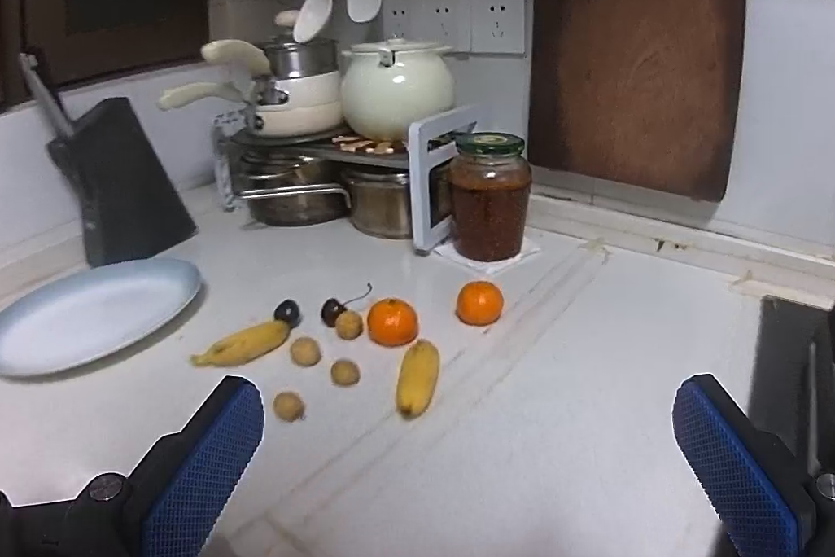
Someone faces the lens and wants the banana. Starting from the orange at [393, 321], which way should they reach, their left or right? Right.
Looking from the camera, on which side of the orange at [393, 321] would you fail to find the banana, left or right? Right.
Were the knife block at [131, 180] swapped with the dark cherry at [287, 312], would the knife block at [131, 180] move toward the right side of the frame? Yes.
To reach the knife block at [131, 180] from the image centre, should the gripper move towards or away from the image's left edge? Towards.
